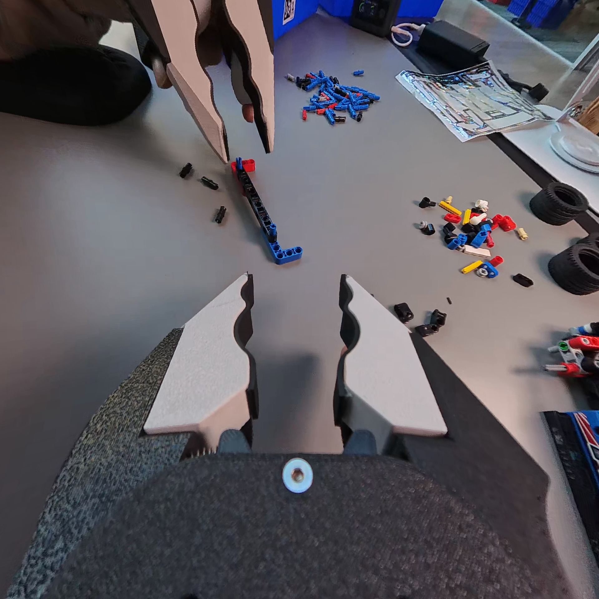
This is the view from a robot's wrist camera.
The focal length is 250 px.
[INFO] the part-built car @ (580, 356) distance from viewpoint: 7 in
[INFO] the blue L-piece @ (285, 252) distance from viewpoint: 8 in
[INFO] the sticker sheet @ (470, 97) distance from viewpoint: 15 in
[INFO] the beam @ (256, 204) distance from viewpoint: 8 in
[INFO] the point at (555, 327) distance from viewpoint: 8 in
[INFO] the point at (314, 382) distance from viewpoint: 6 in
